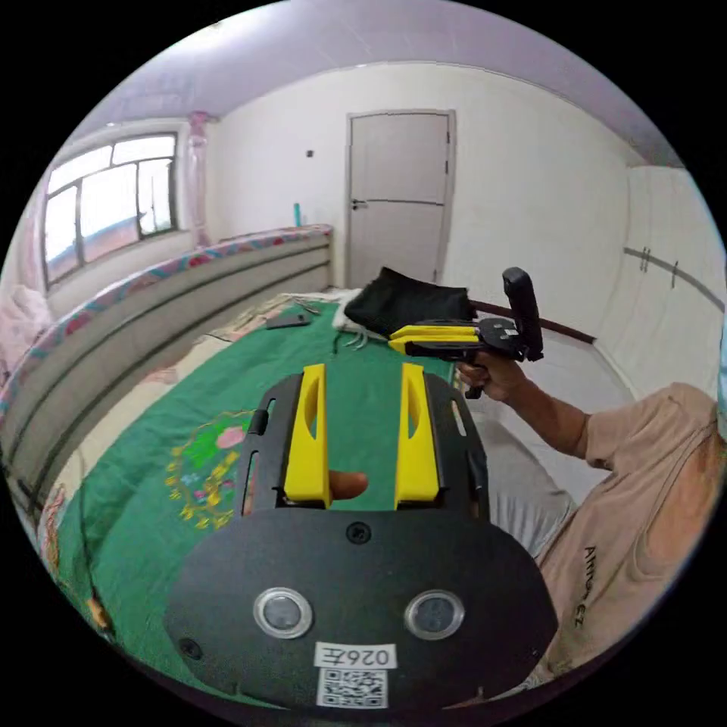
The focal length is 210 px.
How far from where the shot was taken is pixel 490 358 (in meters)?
0.25

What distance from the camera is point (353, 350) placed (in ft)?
1.66

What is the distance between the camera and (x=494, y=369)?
0.845 feet
